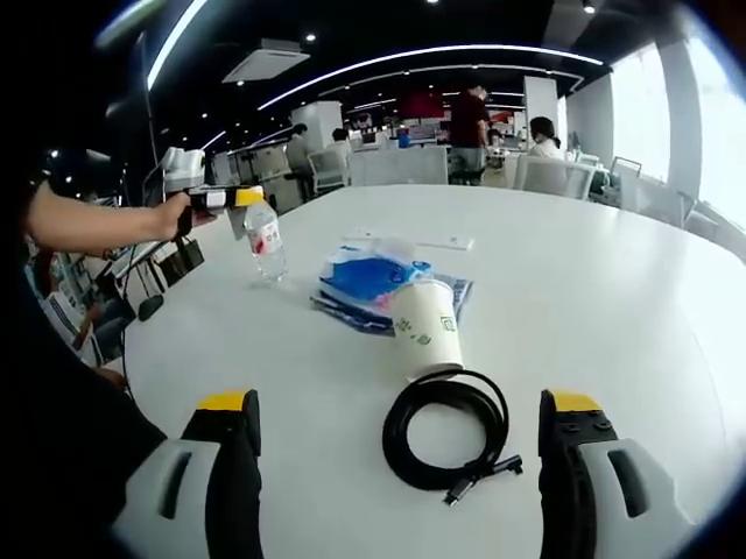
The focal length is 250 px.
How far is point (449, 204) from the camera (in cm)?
73.2
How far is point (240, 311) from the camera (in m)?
0.37
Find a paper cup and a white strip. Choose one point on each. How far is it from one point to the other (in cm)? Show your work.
Paper cup: pixel (428, 348), depth ≈ 20.0 cm
White strip: pixel (296, 90), depth ≈ 355.1 cm
Offset in the image plane ≈ 440.9 cm
Depth offset = 355.1 - 20.0 = 335.1 cm
Total distance = sqrt(offset in the image plane^2 + depth offset^2) = sqrt(440.9^2 + 335.1^2) = 553.8 cm
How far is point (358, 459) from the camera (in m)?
0.17
